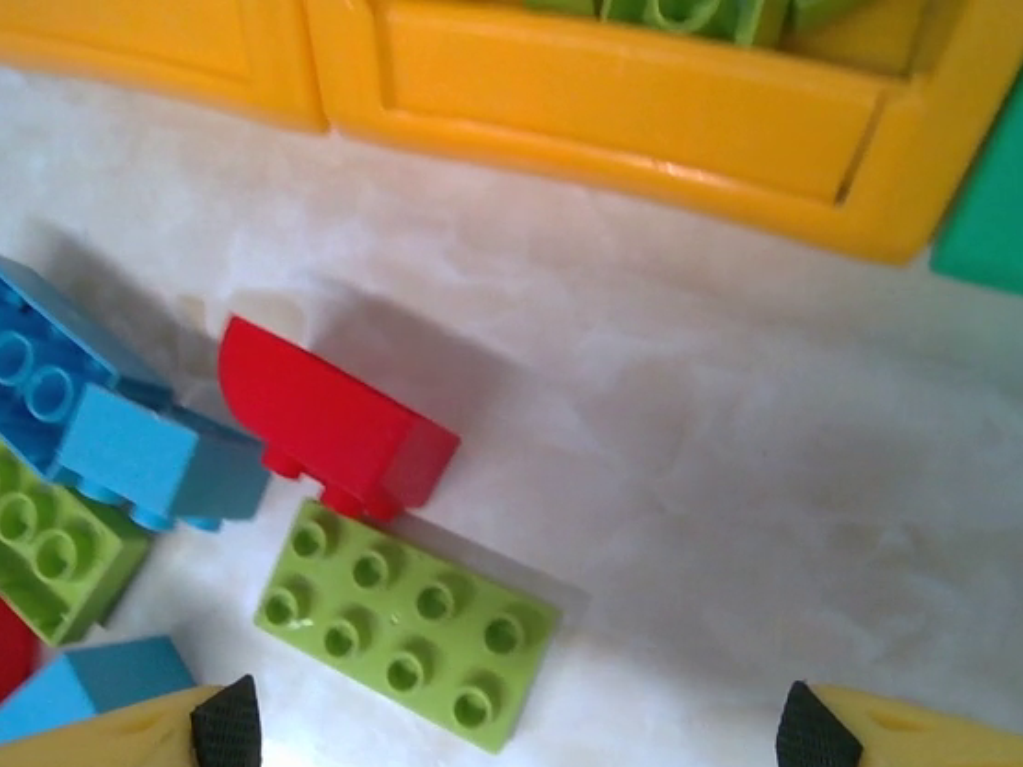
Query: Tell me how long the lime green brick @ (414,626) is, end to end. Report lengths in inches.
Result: about 2.5 inches
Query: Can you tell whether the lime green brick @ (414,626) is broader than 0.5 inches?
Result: yes
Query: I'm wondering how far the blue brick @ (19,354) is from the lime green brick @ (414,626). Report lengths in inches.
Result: about 4.8 inches
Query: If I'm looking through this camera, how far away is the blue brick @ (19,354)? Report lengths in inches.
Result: about 7.1 inches
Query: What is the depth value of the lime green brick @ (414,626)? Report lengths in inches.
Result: about 6.1 inches
